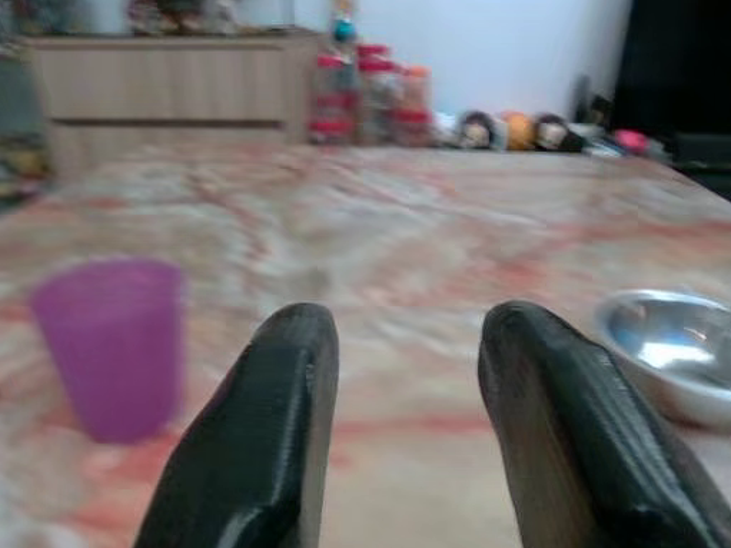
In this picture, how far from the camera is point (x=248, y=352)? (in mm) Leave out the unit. 79
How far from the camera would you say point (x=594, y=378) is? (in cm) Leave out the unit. 7.0
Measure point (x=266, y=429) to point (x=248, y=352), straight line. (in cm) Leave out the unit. 1.8
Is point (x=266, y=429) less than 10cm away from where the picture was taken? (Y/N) Y
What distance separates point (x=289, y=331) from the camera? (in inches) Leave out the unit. 3.3
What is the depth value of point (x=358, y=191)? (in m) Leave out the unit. 0.771
